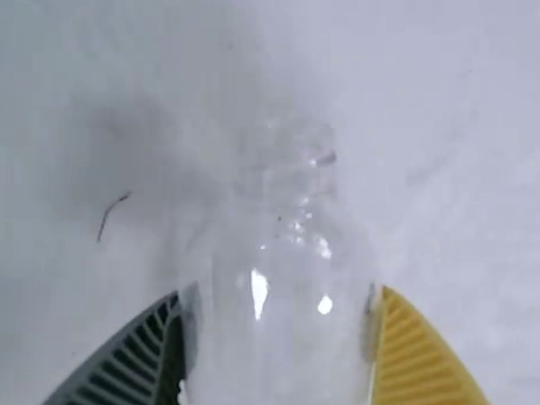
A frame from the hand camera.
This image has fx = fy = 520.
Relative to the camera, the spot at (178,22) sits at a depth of 14cm.
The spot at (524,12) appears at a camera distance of 15cm.
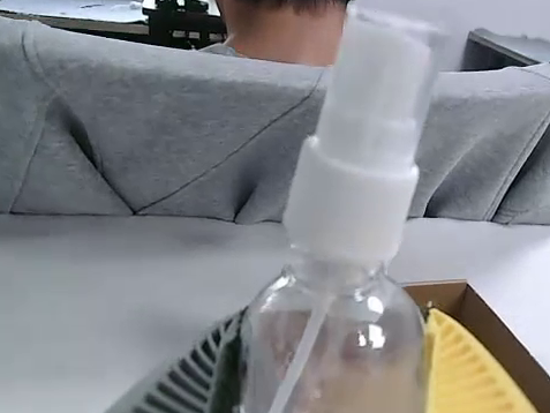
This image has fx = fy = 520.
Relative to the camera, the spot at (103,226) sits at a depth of 49cm.
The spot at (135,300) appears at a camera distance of 41cm.
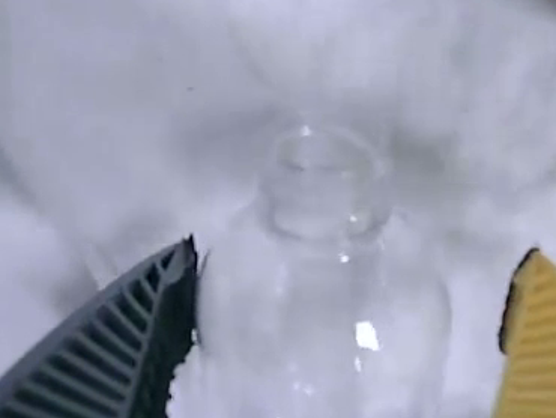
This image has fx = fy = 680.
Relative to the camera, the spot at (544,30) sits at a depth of 11cm.
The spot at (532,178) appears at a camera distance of 13cm.
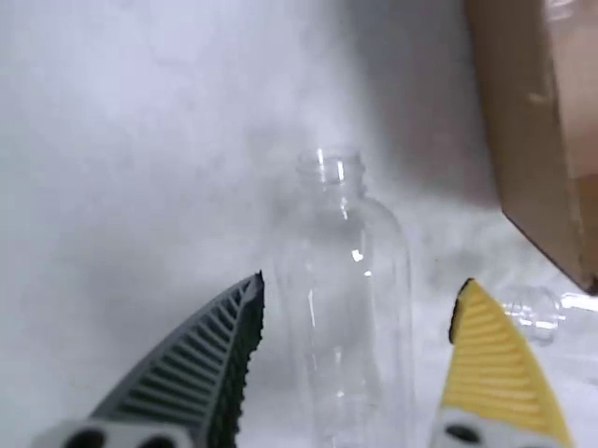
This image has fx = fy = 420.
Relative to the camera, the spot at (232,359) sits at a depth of 10cm.
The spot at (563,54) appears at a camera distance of 13cm.
